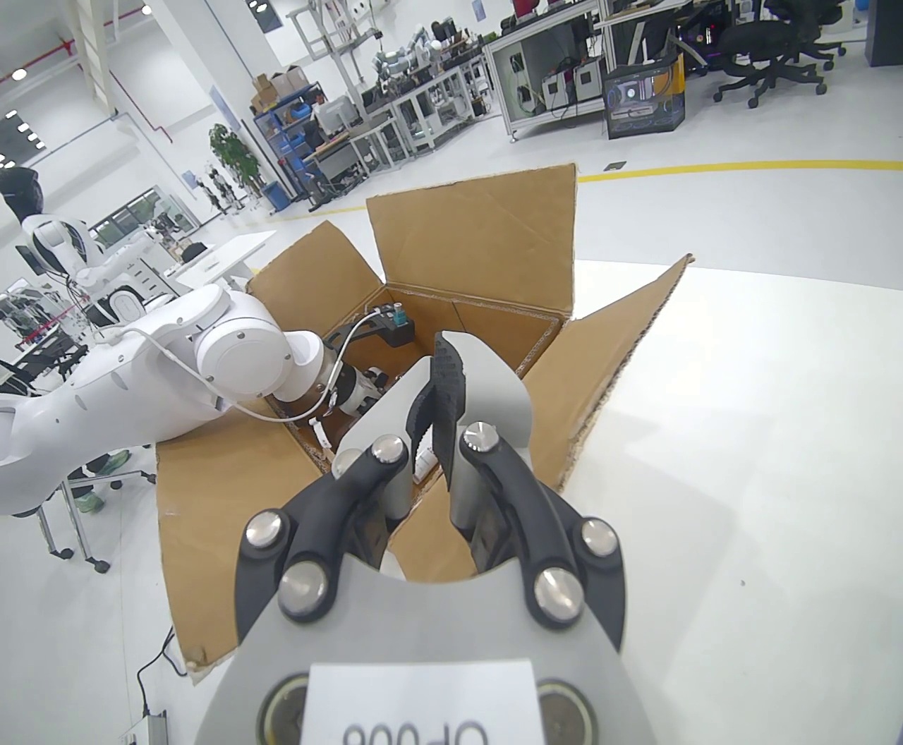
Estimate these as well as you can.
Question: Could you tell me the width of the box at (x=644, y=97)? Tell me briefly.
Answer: 1.7 ft

